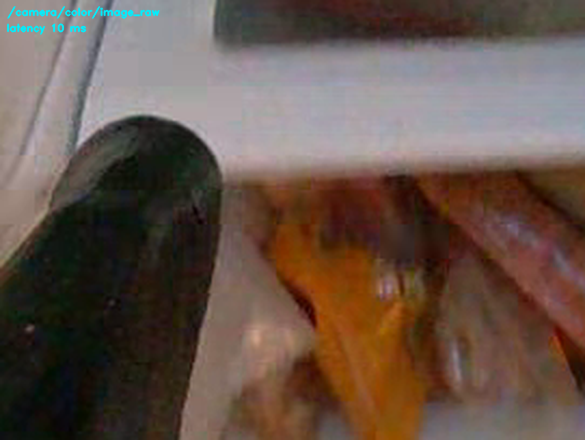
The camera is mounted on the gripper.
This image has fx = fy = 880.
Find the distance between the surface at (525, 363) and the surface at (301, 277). 11cm
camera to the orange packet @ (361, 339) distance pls 34cm
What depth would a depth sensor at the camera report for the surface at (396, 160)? 19cm
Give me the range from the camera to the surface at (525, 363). 36cm
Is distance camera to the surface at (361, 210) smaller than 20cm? no
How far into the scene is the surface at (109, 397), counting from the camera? 7cm
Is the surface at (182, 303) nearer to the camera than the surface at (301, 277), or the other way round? the surface at (182, 303)
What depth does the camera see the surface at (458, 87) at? 19cm
